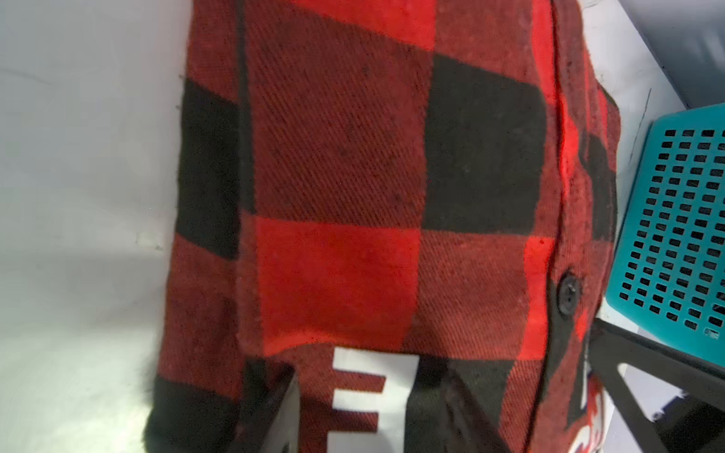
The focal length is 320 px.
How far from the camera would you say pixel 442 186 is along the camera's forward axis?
0.077m

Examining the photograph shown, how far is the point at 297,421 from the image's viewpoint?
92mm

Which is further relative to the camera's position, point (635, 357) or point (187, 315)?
point (635, 357)

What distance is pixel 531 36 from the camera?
0.085 meters

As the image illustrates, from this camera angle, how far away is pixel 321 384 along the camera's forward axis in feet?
0.275

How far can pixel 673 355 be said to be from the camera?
154 millimetres

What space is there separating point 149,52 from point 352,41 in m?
0.056

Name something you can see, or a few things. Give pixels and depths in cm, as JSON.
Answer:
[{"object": "shirt", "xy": [344, 151], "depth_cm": 6.8}]

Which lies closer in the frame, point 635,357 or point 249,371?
point 249,371

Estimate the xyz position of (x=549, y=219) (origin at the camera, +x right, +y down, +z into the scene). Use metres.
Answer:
(0.061, -0.002, 0.101)

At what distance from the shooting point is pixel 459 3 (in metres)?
0.071

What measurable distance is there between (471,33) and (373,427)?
10.1 centimetres

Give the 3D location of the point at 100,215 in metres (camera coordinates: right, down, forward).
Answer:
(-0.068, -0.003, 0.085)

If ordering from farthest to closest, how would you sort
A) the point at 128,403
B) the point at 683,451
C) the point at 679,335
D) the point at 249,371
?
the point at 679,335, the point at 683,451, the point at 128,403, the point at 249,371

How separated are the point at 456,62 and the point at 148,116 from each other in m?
0.081

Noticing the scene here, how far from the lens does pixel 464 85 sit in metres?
0.075

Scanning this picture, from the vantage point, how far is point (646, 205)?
301mm

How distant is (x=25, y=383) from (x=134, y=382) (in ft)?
0.077
